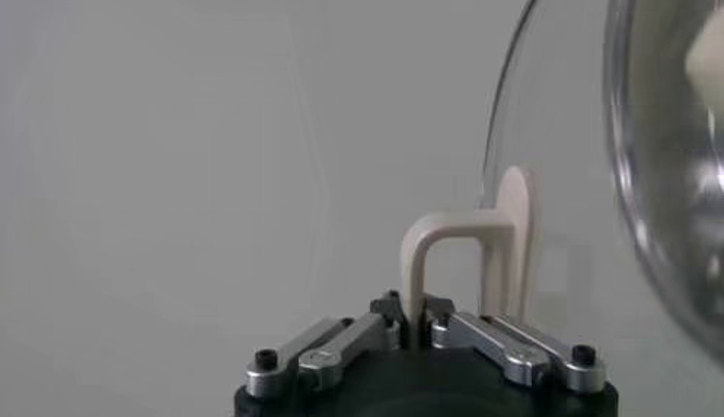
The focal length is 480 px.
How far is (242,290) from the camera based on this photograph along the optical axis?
1.984 ft

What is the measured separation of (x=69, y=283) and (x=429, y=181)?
485 mm

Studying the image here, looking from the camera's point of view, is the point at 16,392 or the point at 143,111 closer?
the point at 143,111

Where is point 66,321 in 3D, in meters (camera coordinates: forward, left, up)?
(0.652, 0.391, -0.149)

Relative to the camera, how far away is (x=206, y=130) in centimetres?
57.4

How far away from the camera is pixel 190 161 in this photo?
0.58 meters

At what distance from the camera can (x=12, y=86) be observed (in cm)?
60.1

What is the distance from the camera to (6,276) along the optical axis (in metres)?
0.65

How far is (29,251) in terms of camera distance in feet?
2.10

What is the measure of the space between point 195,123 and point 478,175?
1.103 feet

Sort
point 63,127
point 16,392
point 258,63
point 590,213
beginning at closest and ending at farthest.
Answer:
1. point 590,213
2. point 258,63
3. point 63,127
4. point 16,392

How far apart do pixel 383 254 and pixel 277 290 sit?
5.54 inches

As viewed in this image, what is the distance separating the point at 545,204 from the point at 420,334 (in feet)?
1.19

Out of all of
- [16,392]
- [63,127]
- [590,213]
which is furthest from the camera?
[16,392]

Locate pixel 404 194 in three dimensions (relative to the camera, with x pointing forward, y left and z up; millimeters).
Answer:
(552, -49, 16)

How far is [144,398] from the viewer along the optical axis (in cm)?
65.7

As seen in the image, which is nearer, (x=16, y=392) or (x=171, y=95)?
(x=171, y=95)

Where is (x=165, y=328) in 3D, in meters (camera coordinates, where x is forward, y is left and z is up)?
(0.631, 0.252, -0.154)

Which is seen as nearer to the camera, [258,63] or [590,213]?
[590,213]

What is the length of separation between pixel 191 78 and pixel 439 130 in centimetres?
29.5

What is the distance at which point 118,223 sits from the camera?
61.3 cm

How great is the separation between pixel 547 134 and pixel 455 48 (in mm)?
137

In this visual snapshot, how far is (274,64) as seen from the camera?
21.50 inches
